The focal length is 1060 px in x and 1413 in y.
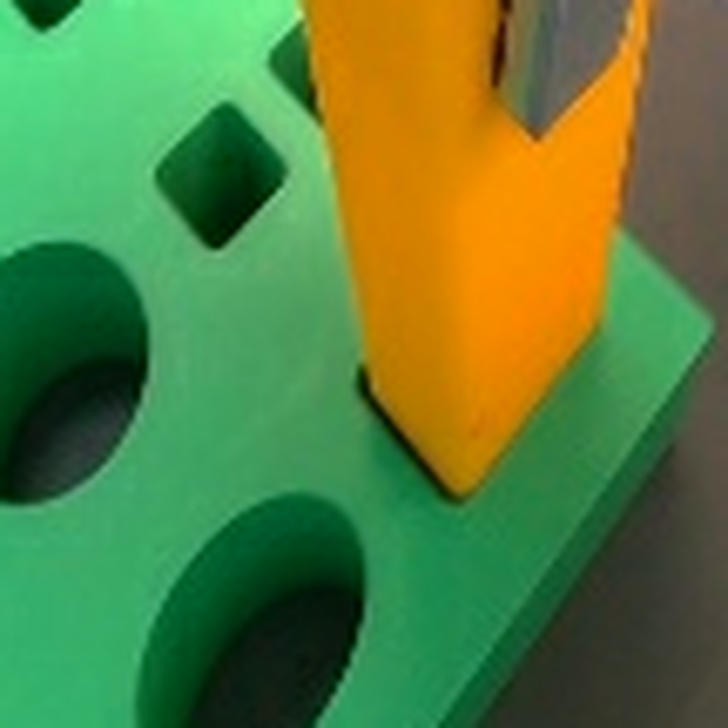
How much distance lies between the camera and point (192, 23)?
288mm

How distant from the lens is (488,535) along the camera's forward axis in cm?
23.6

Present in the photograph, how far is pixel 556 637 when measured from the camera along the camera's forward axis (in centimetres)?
27.8

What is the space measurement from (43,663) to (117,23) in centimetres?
13.2

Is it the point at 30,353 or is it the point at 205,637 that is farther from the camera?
the point at 30,353

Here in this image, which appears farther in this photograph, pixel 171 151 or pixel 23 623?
pixel 171 151

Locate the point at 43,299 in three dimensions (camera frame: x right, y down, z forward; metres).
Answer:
(-0.085, -0.013, 0.281)

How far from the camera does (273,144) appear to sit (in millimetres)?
274

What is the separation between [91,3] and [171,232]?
65mm

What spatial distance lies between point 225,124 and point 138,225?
0.110ft

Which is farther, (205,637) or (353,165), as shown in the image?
(205,637)

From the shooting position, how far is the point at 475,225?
0.161 m

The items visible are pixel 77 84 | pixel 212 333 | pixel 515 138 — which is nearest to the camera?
pixel 515 138

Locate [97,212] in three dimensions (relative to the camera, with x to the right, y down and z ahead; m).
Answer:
(-0.068, -0.029, 0.269)

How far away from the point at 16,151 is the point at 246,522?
100 mm

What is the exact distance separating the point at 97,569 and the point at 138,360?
0.239 feet

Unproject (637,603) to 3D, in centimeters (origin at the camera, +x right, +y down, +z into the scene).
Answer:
(7.1, 4.6, 28.0)

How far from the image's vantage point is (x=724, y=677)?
0.273 metres

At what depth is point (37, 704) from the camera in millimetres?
229

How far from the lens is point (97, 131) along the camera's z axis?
10.94 inches

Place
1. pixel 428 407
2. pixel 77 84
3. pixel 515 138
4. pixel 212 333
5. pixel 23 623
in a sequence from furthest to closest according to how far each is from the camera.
pixel 77 84 → pixel 212 333 → pixel 23 623 → pixel 428 407 → pixel 515 138

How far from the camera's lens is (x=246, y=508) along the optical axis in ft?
0.792

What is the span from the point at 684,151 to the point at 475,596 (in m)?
0.148
